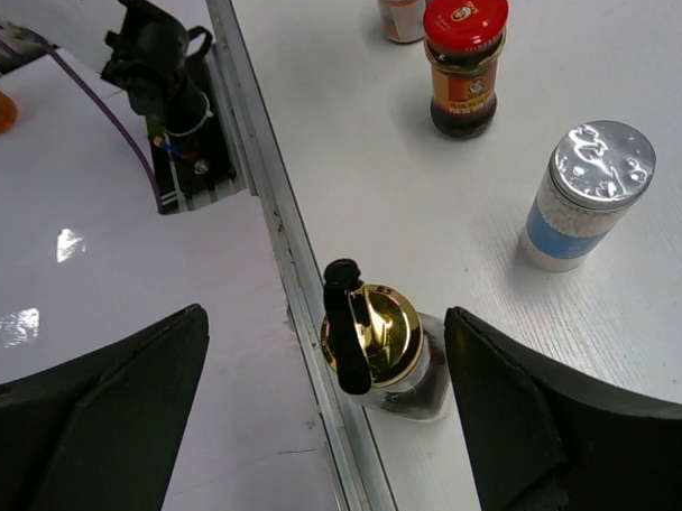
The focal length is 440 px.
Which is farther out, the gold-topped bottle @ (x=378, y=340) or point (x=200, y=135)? point (x=200, y=135)
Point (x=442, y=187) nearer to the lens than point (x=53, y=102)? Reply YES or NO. YES
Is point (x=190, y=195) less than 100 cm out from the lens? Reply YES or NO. YES
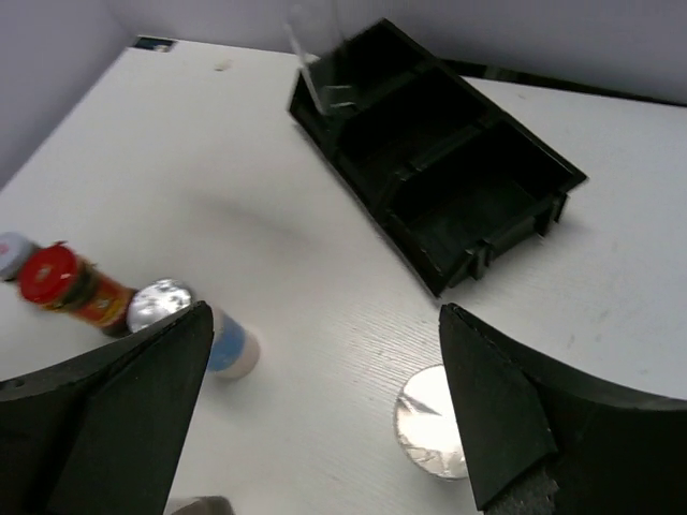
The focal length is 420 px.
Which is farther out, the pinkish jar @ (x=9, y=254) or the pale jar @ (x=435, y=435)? the pinkish jar
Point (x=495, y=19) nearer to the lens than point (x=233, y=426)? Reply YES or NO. NO
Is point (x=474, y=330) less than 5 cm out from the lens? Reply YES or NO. NO
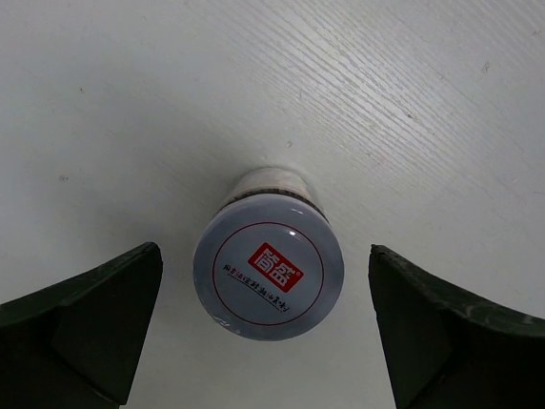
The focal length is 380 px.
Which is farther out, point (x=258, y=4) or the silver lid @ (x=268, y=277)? point (x=258, y=4)
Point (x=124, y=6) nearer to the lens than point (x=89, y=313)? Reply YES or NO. NO
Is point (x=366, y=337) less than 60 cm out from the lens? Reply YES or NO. YES
